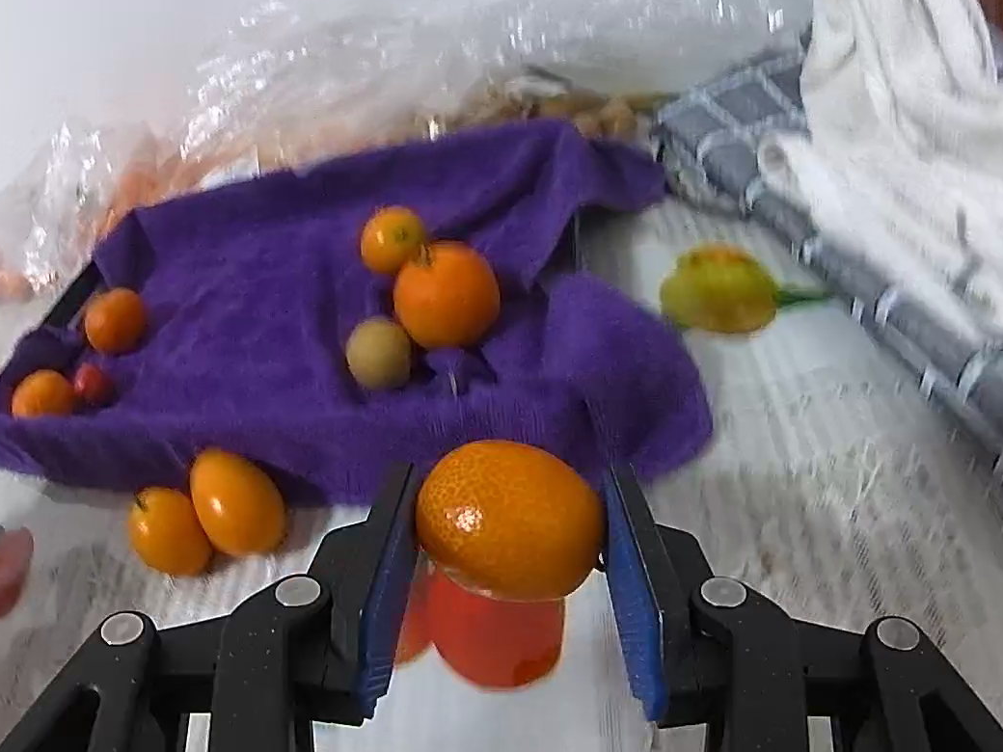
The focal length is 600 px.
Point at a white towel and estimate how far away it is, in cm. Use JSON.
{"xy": [983, 192], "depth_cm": 15.8}
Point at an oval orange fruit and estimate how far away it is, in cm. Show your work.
Pixel: (511, 523)
Edges: (420, 490), (600, 550)
Size in the image = √((600 − 420)² + (550 − 490)²) = 190 px
Real size ≈ 3.4 cm
Depth = focal length × real size / size in the image = 600 × 3.4 / 190 = 10.7 cm
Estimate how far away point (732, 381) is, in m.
0.21
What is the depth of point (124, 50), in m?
0.40
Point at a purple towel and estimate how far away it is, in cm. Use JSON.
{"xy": [255, 283], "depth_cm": 31.3}
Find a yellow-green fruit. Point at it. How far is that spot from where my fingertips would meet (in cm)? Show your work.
Where the fingertips would meet: at (514, 492), depth ≈ 12.9 cm
Yellow-green fruit: at (378, 353), depth ≈ 22.1 cm
Forward = object depth − fingertip depth = 22.1 − 12.9 = 9.2 cm
Right of the fingertips ≈ -5.1 cm
Down from the fingertips ≈ -2.7 cm
Straight-line distance = √(forward² + right² + down²) = √(9.2² + (-5.1)² + (-2.7)²) = 10.9 cm
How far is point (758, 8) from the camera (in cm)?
28.2
